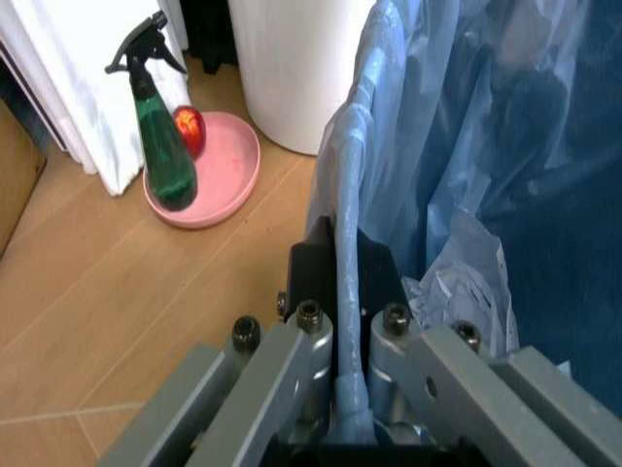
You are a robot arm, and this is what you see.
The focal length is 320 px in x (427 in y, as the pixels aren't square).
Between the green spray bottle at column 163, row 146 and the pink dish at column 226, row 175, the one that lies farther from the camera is the pink dish.
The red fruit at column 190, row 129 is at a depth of 21.4 in.
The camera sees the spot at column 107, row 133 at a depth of 20.0 in.
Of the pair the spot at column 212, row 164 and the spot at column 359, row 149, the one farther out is the spot at column 212, row 164.
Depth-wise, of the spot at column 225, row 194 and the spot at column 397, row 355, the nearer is the spot at column 397, row 355.
